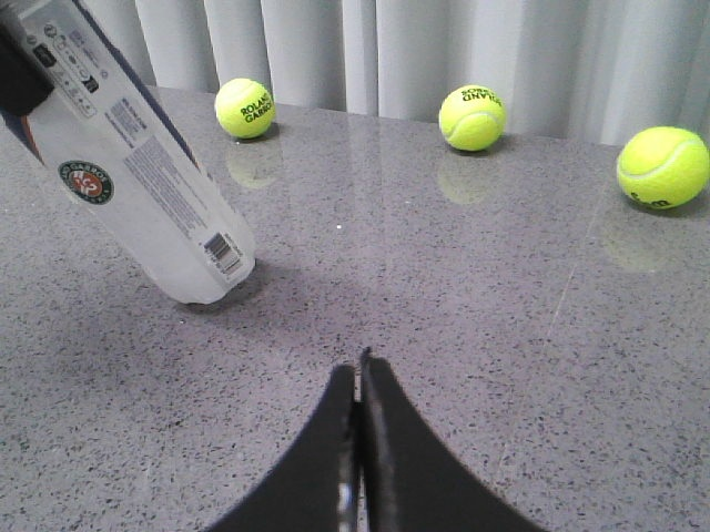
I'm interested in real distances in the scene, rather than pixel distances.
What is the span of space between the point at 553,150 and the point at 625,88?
0.09 m

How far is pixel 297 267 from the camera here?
0.43 m

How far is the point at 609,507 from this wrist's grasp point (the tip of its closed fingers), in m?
0.20

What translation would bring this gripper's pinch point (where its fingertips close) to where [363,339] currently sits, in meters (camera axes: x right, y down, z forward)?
(0.005, 0.024, 0.237)

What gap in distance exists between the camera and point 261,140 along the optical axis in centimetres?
65.5

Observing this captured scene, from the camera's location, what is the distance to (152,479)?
0.28 meters

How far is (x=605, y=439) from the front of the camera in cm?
28.2

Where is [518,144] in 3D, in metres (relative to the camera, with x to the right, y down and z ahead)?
(0.183, -0.119, 0.601)

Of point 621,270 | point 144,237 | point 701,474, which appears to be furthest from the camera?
point 621,270

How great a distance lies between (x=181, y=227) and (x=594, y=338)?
0.27m

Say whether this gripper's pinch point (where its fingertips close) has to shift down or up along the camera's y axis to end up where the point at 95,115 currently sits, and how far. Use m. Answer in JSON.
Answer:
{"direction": "up", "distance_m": 0.104}

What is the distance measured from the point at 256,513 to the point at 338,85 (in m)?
0.72

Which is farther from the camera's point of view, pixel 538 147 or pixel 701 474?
pixel 538 147

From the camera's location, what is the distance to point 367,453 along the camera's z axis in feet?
0.30

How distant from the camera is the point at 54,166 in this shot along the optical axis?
29.7 centimetres

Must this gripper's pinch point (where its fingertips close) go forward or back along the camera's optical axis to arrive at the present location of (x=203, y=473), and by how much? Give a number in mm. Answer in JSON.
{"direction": "forward", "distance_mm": 161}

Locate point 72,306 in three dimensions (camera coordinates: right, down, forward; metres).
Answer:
(-0.202, 0.039, 0.399)

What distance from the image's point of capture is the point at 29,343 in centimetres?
36.8

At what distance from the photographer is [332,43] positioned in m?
0.71

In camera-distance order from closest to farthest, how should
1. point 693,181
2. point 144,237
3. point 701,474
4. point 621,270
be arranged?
point 701,474 → point 144,237 → point 621,270 → point 693,181

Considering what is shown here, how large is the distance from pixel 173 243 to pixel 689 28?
20.17 inches

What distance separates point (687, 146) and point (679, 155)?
0.01 metres

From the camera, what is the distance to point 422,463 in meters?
0.07

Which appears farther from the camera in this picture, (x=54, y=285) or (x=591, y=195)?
(x=591, y=195)

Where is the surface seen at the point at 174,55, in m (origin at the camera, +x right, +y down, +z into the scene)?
(-0.270, -0.302, 0.841)

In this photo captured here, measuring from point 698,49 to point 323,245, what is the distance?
420mm
